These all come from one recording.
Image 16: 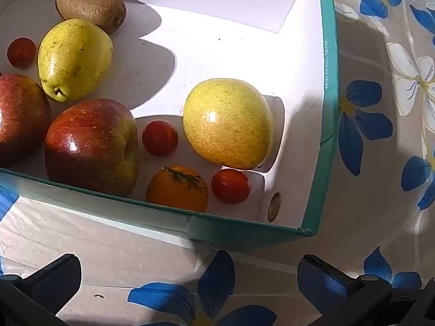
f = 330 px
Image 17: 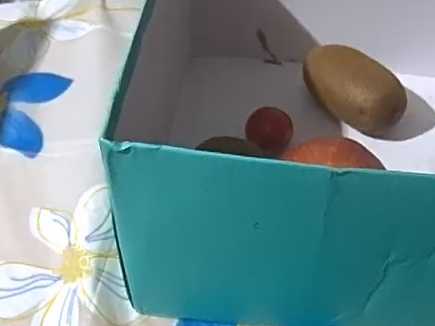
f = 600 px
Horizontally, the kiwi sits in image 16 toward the left.
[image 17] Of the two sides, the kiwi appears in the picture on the right.
